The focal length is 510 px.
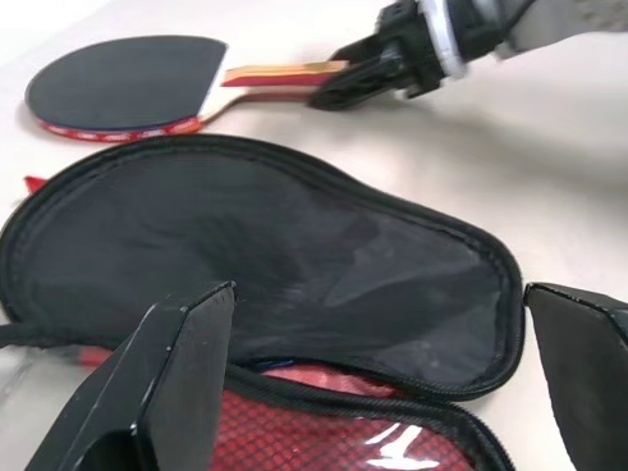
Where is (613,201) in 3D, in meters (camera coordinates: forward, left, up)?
(0.303, -0.187, 0.021)

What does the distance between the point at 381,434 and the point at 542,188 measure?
0.21 metres

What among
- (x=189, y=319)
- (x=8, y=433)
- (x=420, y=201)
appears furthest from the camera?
(x=420, y=201)

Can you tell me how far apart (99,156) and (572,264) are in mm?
277

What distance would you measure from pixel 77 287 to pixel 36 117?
0.20m

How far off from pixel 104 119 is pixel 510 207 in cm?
28.5

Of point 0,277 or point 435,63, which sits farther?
point 435,63

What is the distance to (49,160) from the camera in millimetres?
347

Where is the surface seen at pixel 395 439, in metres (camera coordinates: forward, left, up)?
(0.167, -0.028, -0.070)

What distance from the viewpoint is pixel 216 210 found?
0.28 metres

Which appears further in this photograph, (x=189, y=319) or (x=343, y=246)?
(x=343, y=246)

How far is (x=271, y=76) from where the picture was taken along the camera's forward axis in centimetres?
39.4

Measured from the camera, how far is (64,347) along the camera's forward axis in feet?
0.69

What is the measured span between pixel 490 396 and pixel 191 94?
0.31m

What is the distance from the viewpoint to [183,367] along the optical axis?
7.1 cm

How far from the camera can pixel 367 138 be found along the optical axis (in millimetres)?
358

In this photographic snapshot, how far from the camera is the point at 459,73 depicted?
33.7cm

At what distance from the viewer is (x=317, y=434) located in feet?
0.55

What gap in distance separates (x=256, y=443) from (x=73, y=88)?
1.146 feet

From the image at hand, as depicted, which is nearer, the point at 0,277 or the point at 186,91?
the point at 0,277

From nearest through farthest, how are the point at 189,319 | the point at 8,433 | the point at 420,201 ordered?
the point at 189,319 → the point at 8,433 → the point at 420,201

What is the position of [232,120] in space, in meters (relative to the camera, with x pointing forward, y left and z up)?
(0.381, 0.060, 0.085)

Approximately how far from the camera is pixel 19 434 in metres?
0.19
